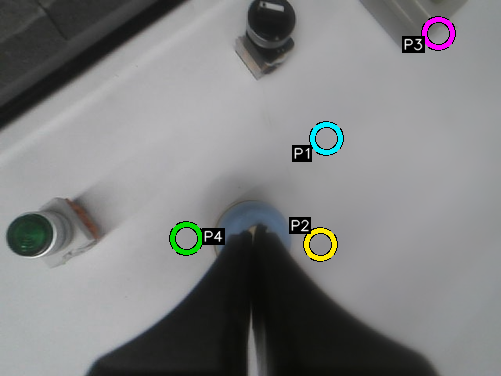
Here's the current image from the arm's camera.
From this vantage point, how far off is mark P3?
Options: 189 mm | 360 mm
360 mm
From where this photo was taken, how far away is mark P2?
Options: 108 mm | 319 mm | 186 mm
319 mm
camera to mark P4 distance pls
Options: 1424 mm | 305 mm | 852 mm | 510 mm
305 mm
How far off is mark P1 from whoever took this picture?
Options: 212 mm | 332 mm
332 mm
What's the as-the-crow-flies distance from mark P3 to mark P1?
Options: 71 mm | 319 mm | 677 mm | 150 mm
150 mm
